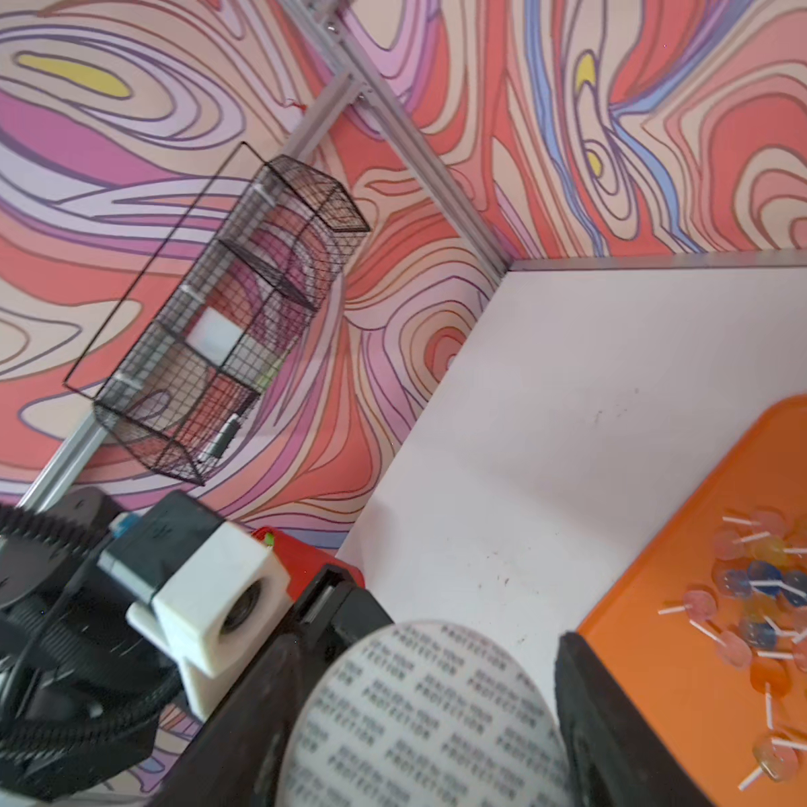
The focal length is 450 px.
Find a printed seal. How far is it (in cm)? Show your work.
Location: (426, 713)
Endpoints: (300, 714), (551, 714)
Size in pixels = 551 - 300 = 251 px
True size ~ 4.2 cm
Distance = focal length * true size / size in pixels = 450 * 4.2 / 251 = 7.5 cm
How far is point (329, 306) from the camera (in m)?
0.719
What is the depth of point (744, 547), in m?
0.363
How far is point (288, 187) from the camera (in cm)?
61.4
